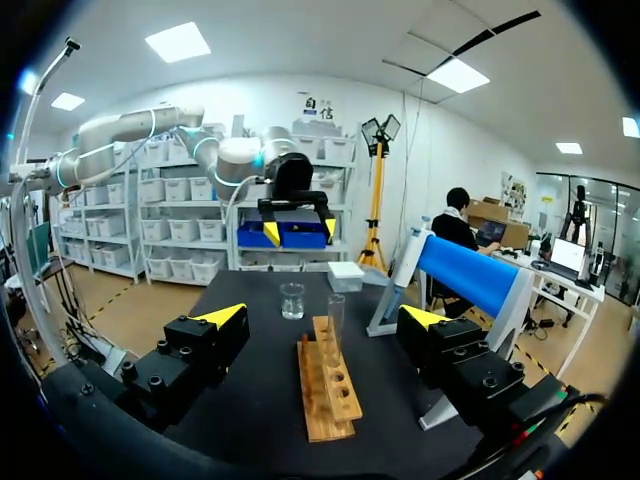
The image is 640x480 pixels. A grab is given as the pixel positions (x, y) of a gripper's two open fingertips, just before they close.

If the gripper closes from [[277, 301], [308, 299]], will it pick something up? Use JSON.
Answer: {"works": true}

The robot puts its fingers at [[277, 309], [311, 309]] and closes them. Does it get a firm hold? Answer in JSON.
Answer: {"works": false, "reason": "misses"}

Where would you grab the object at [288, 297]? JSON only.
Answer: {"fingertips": [[276, 298], [308, 298]]}

